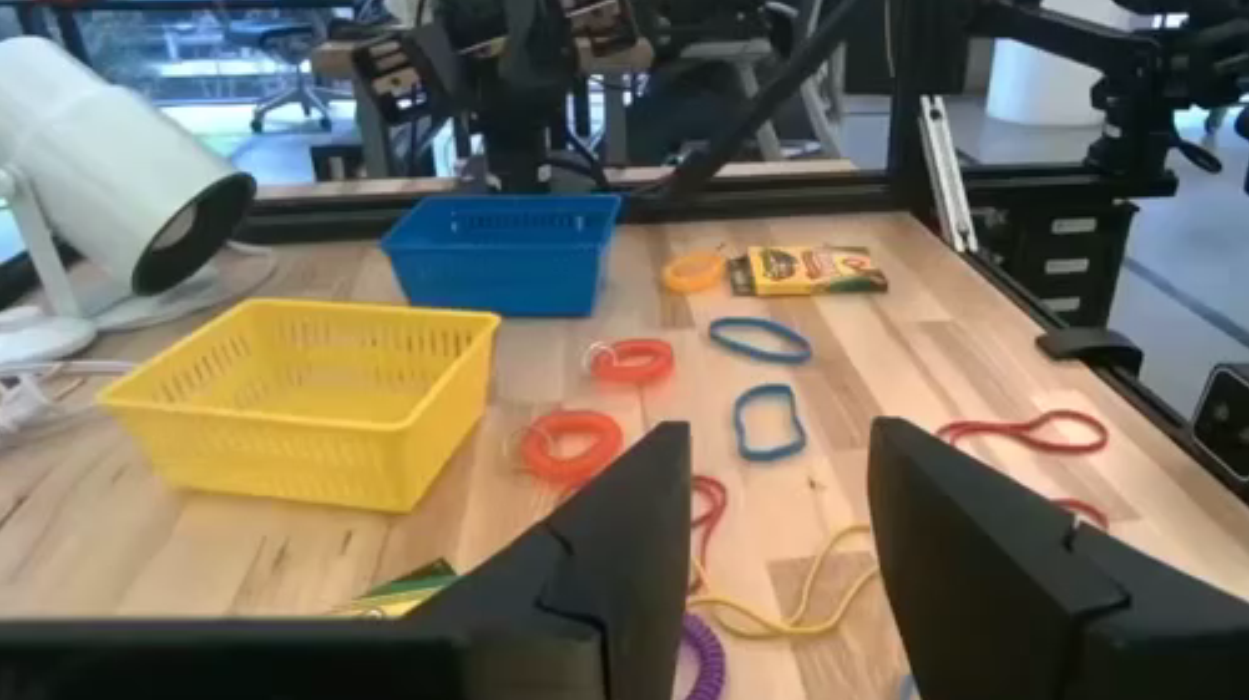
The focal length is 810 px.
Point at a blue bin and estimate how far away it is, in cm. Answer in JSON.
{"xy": [502, 252], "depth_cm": 53.5}
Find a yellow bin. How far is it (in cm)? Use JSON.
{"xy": [292, 429], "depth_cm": 34.6}
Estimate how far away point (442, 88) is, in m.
0.53
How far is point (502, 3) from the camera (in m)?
0.52
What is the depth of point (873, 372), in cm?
49.1
